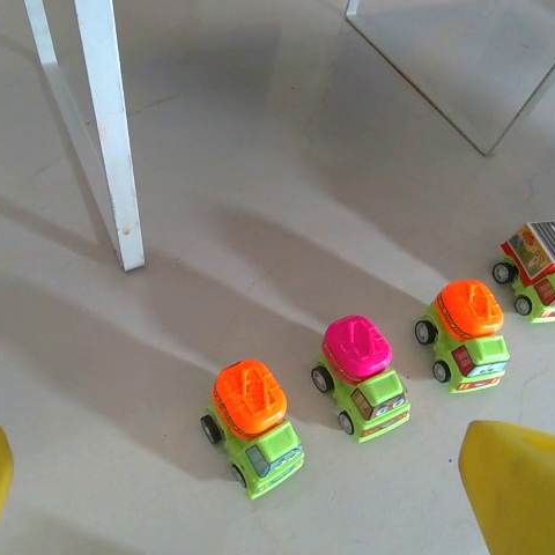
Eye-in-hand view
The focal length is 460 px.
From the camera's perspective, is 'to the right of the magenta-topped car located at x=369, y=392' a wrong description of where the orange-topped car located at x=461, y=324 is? no
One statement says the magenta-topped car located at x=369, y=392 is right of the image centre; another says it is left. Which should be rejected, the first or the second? the second
